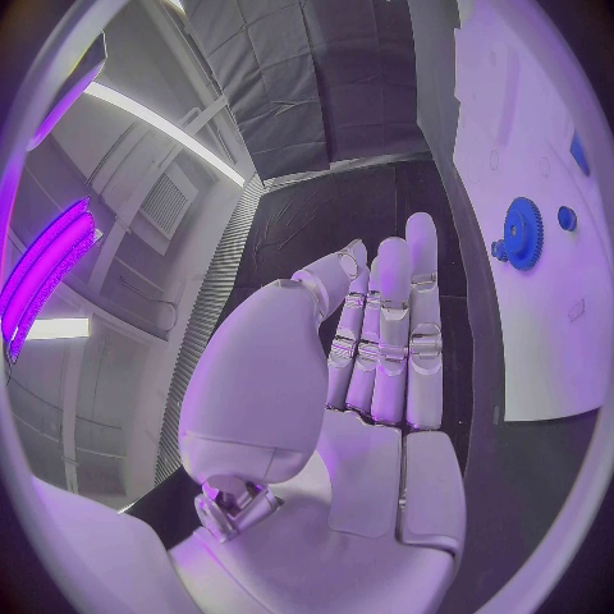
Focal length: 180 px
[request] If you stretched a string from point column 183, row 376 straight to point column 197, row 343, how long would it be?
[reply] ~0.249 metres
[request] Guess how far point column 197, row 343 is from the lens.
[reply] ~1.138 metres
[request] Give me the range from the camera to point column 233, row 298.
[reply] ~1.085 metres
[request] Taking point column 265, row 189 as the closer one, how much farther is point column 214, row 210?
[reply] ~0.243 metres
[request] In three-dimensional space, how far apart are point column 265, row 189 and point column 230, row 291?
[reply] ~0.804 metres
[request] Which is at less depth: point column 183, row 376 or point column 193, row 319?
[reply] Point column 183, row 376
